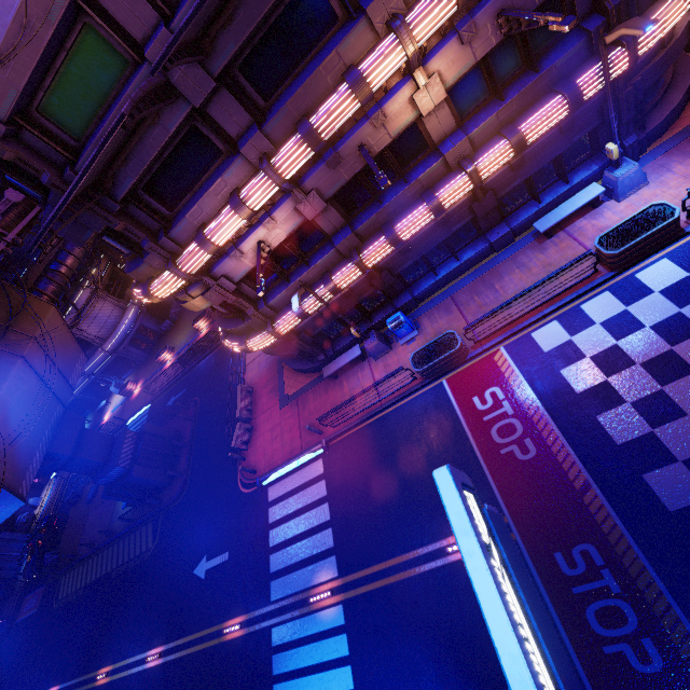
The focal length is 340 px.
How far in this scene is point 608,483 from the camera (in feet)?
31.5

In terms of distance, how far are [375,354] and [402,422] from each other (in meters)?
3.67

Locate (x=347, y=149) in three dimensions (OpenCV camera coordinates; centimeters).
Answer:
(9, -648, 1142)

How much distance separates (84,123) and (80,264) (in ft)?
70.7

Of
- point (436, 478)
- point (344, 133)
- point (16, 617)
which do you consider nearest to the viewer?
point (436, 478)

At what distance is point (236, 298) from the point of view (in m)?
14.6

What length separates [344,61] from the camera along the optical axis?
979 cm

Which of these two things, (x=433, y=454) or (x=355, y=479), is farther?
(x=355, y=479)

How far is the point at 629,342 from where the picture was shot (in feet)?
35.6

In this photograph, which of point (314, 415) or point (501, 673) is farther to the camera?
point (314, 415)

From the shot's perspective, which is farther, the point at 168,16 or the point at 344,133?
the point at 344,133

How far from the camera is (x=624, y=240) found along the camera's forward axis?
1147 cm

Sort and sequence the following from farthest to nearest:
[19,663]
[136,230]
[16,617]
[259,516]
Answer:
1. [16,617]
2. [19,663]
3. [259,516]
4. [136,230]

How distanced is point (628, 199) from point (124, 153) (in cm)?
1722

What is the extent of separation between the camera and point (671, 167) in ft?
40.6

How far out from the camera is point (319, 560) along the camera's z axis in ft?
46.5

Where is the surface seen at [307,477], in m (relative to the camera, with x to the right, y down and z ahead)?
(-1.80, 6.38, 16.66)

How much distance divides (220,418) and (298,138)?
63.7 ft

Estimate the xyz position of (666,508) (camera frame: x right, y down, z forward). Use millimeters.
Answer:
(8104, 4113, 8688)

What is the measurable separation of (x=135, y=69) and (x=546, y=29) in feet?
40.1

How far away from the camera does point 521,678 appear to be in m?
3.58

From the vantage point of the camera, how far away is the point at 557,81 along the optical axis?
11.1 m

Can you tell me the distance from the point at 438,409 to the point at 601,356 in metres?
5.76
